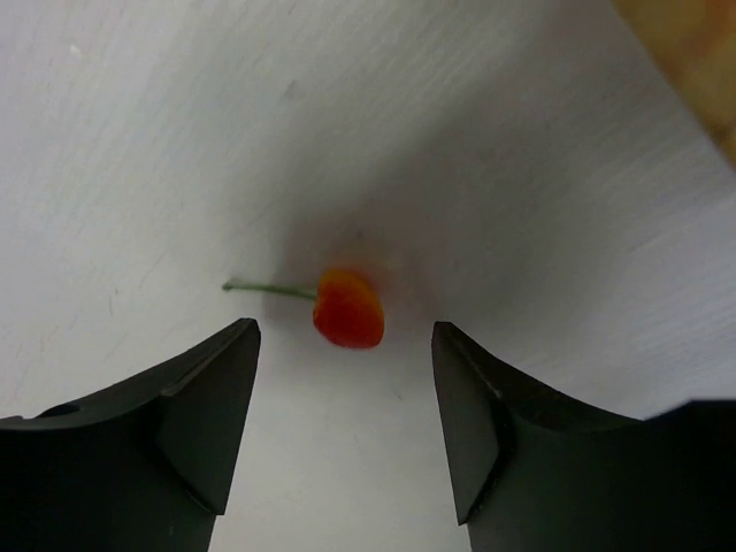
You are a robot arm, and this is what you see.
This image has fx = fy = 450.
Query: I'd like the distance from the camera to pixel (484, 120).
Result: 10.7 centimeters.
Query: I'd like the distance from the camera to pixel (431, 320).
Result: 15.1 centimeters.
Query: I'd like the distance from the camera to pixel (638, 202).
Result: 11.5 centimeters.
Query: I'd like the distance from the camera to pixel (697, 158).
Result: 10.6 centimeters.
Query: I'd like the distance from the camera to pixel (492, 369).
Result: 9.9 centimeters.
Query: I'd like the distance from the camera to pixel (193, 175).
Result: 12.7 centimeters.
